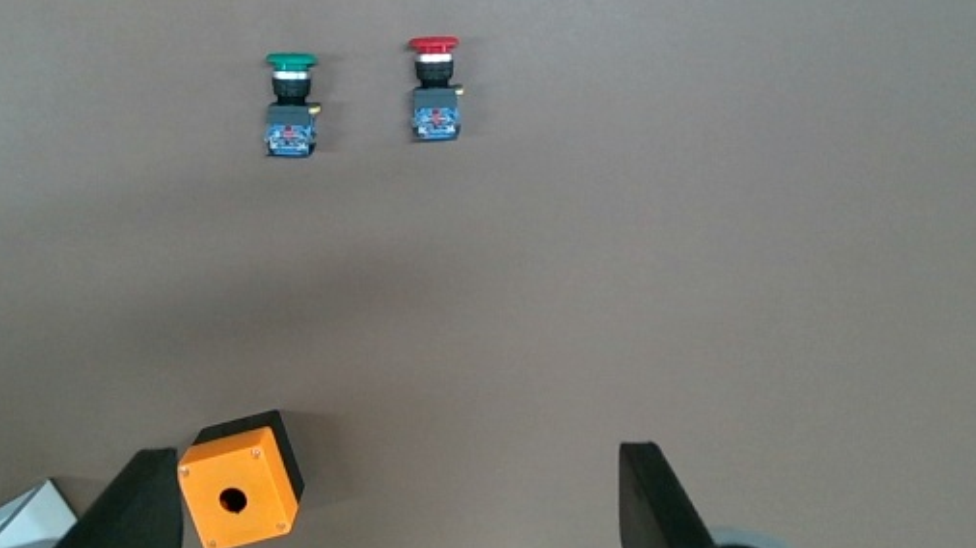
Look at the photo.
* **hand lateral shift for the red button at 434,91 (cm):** right 0.3
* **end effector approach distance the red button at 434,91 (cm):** 41.5
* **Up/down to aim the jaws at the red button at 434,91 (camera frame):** up
